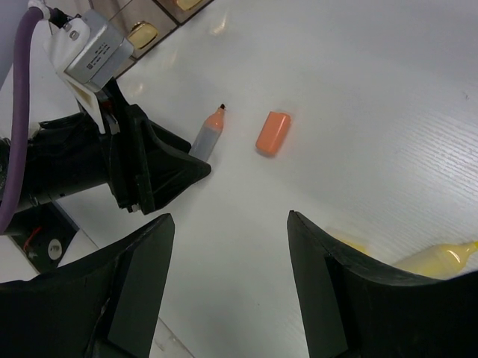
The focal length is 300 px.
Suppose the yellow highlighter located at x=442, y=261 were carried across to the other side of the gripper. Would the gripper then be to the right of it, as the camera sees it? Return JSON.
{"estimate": "yes"}

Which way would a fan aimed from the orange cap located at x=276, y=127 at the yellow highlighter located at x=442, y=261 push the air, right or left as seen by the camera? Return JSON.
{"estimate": "right"}

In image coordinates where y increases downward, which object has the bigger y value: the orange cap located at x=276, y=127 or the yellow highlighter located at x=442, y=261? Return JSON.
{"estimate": "the yellow highlighter"}

